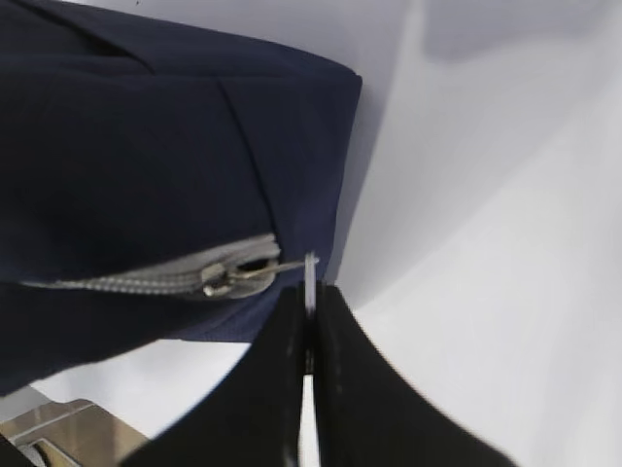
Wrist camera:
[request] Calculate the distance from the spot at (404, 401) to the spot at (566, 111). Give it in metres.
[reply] ~0.155 m
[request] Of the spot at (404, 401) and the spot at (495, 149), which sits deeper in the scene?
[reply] The spot at (495, 149)
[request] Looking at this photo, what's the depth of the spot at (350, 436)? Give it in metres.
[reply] ~0.062 m
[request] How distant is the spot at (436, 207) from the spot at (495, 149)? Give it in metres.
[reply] ~0.035 m
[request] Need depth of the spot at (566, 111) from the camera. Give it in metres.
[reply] ~0.184 m
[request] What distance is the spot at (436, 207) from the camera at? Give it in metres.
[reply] ~0.215 m
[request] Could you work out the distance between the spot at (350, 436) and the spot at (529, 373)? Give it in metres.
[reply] ~0.172 m
